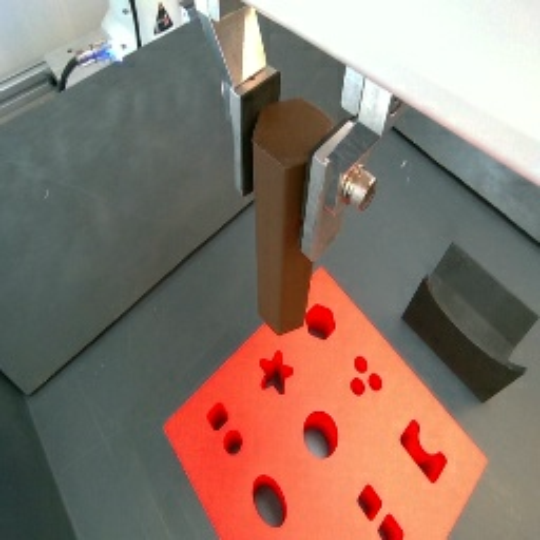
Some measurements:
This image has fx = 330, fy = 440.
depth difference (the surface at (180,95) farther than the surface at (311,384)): 6 cm
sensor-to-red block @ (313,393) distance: 35 cm
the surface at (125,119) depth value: 38 cm
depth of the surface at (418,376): 41 cm
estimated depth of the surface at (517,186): 53 cm
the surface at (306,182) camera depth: 13 cm
